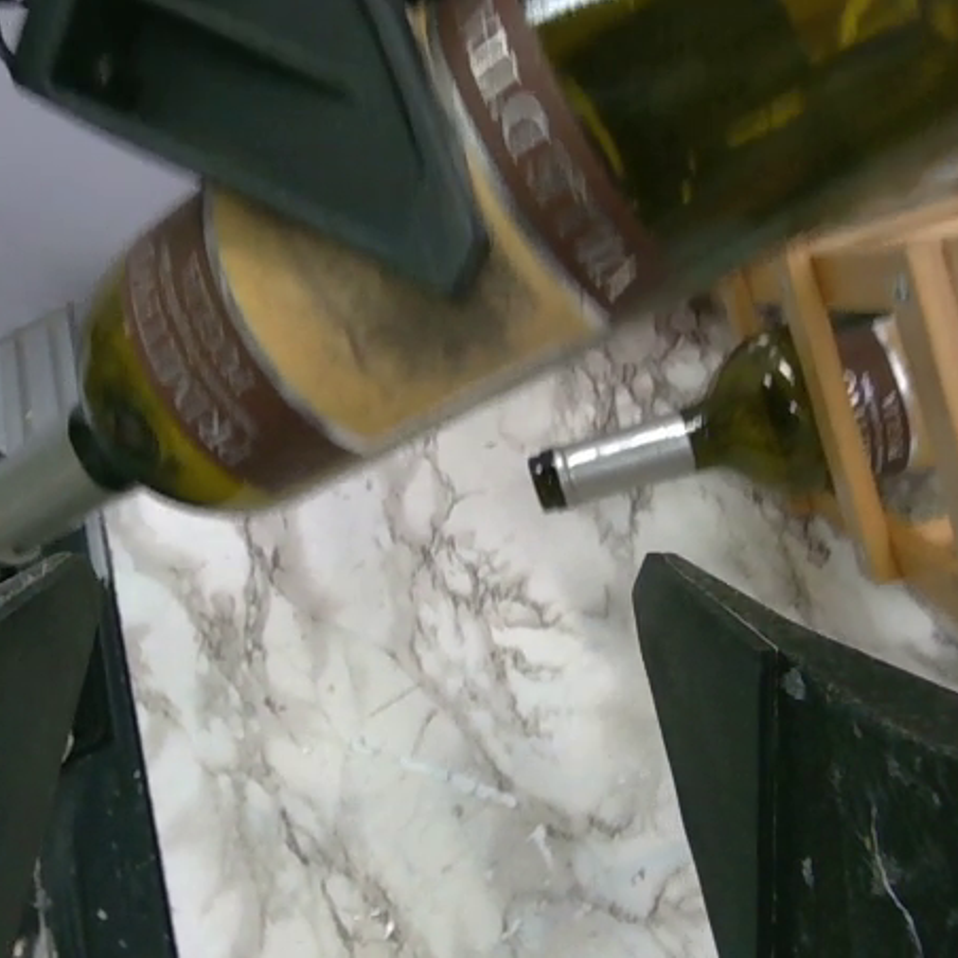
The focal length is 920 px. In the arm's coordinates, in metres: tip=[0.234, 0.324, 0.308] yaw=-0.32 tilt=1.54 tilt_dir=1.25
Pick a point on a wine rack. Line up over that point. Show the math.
Wine rack: at (916, 263)
Spot straight below the gripper: (606, 935)
Gap right in the picture ~ 0.121 m
Gap up in the picture ~ 0.098 m
Picture right, in the arm's axes = (cos(yaw), sin(yaw)) = (cos(-0.32), sin(-0.32)) = (0.949, -0.315)
Picture up, in the arm's axes = (-sin(yaw), cos(yaw)) = (0.315, 0.949)
Move = gap right * picture right + gap up * picture up = 0.121 * (0.949, -0.315) + 0.098 * (0.315, 0.949) = (0.146, 0.055) m
Target = tip + move = (0.234, 0.324) + (0.146, 0.055) = (0.380, 0.379) m
Length of the move = sqrt(0.146**2 + 0.055**2) = 0.156 m
Lined up already (within 0.02 m)? 0.156 >= 0.02, so no
